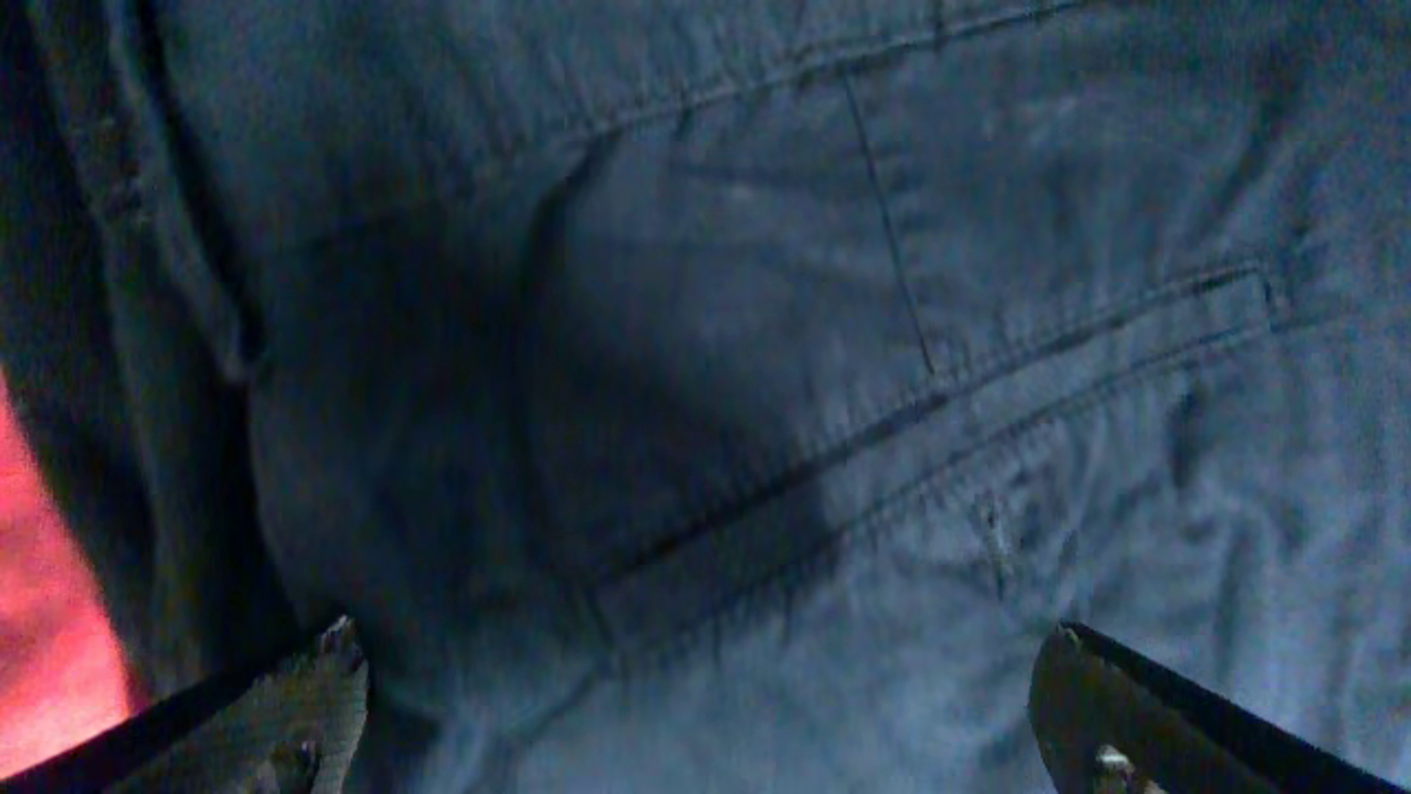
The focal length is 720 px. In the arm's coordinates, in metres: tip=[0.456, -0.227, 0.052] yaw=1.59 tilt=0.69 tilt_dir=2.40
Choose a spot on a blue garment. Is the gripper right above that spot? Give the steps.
Blue garment: pixel (885, 331)
Where the gripper would land: (623, 615)
Offset right in the image: about 0.044 m
Offset up in the image: about 0.047 m
Image right, in the arm's axes = (cos(yaw), sin(yaw)) = (cos(1.59), sin(1.59)) = (-0.019, 1.000)
Image up, in the arm's axes = (-sin(yaw), cos(yaw)) = (-1.000, -0.019)
Move = offset right * image right + offset up * image up = 0.044 * (-0.019, 1.000) + 0.047 * (-1.000, -0.019) = (-0.048, 0.043) m
Goal = tip + move = (0.456, -0.227) + (-0.048, 0.043) = (0.408, -0.184) m
Length of the move = sqrt((-0.048)^2 + 0.043^2) = 0.064 m
Lined up (within 0.02 m)? 0.064 >= 0.02, so no
